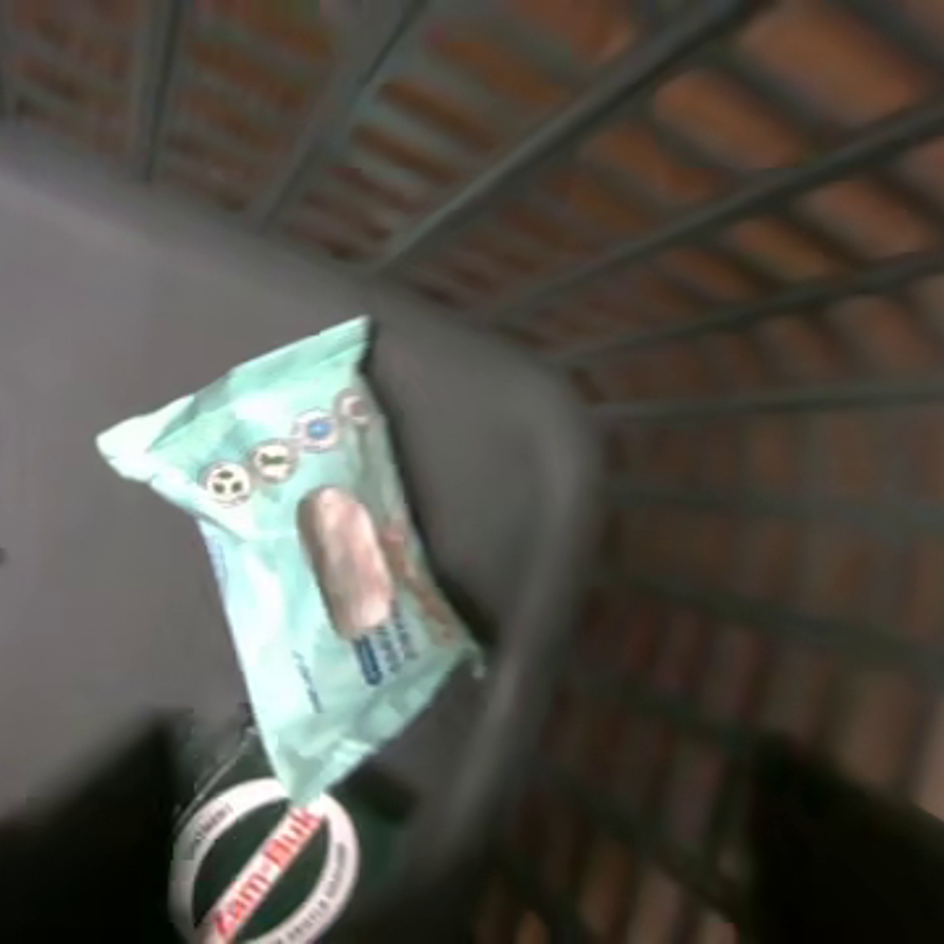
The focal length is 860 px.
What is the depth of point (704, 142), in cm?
14.5
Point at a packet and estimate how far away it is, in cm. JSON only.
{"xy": [263, 454], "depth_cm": 26.0}
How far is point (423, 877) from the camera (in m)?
0.30
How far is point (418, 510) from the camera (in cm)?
29.2
